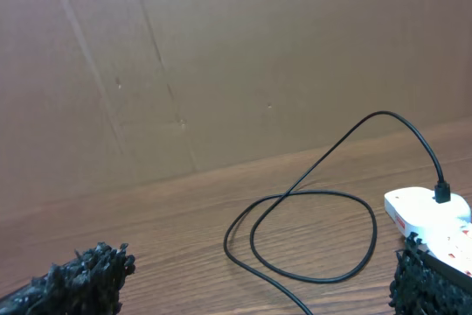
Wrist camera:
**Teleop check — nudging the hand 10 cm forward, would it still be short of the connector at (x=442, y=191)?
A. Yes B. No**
A.

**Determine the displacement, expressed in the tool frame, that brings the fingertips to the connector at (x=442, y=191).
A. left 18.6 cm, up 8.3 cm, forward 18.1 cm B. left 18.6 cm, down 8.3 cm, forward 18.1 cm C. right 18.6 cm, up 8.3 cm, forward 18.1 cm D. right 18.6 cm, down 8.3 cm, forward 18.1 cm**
D.

